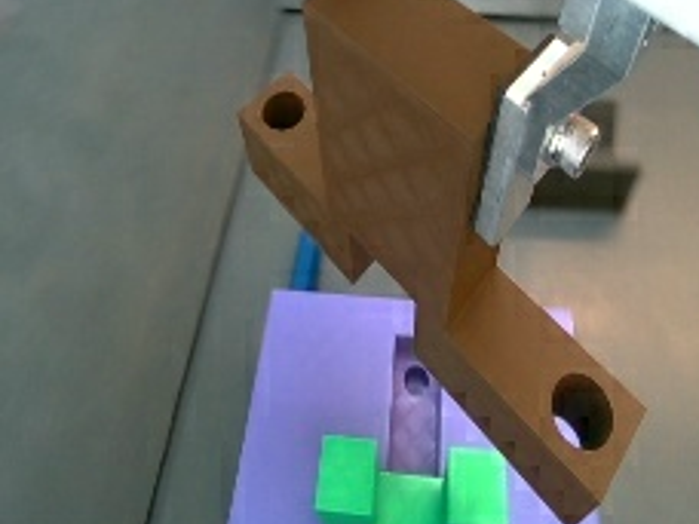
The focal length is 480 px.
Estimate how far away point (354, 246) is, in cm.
20.5
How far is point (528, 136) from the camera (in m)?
0.112
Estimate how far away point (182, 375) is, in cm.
39.6
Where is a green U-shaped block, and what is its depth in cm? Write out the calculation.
Location: (461, 513)
Edge pixels: (316, 491), (508, 508)
Apparent size = √((508 - 316)² + (508 - 491)²) = 193 px
Actual size ≈ 10.1 cm
Distance from the camera = focal length · actual size / apparent size = 480 · 10.1 / 193 = 25.1 cm
